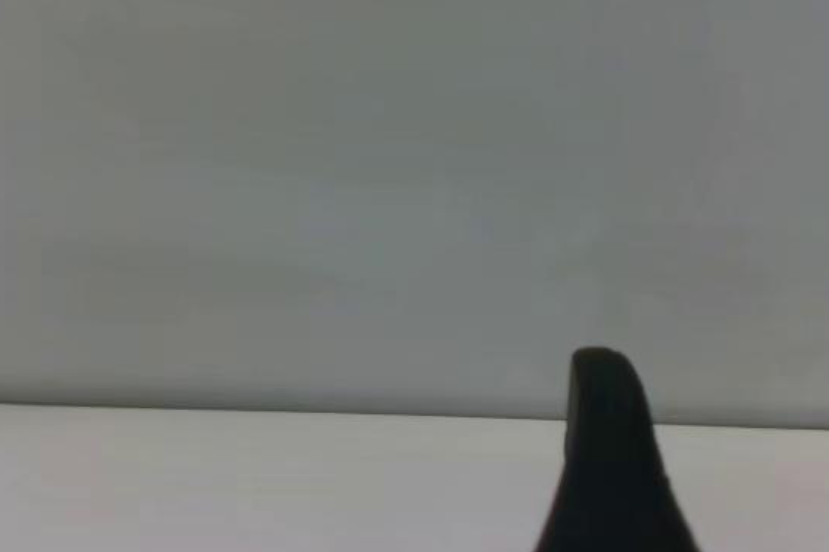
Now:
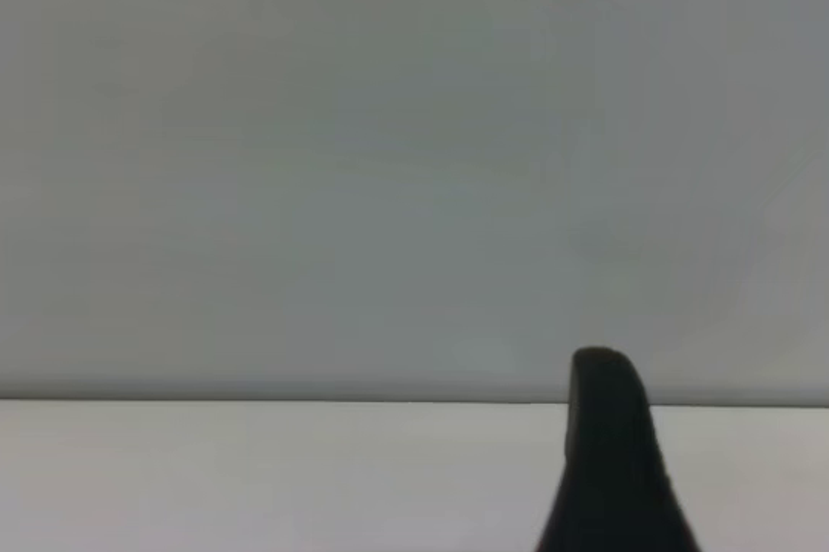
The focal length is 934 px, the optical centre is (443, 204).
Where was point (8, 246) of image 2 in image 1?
[49, 256]
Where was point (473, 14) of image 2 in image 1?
[509, 33]
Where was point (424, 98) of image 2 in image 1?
[459, 115]
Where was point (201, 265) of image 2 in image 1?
[236, 277]
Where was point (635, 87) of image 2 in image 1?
[670, 107]
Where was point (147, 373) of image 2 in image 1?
[181, 384]
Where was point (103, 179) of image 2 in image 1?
[143, 192]
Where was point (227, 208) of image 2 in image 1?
[263, 222]
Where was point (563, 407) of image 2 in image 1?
on the gripper
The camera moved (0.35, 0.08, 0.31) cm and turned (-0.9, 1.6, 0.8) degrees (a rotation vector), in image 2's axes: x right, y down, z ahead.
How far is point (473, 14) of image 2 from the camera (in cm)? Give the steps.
Same point in image 1: (509, 33)
Lens distortion: small
With the camera's turn undone = (509, 33) rotated by (0.9, -1.6, -0.8) degrees = (480, 17)
Shift in x = 480 - 473 = 7 px, too small to triangulate
Estimated depth ≈ 41.3 cm
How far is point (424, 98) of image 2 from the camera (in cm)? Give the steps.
Same point in image 1: (459, 115)
Lens distortion: small
With the camera's turn undone = (459, 115) rotated by (0.9, -1.6, -0.8) degrees = (432, 100)
Shift in x = 432 - 424 = 8 px, too small to triangulate
Estimated depth ≈ 43.5 cm
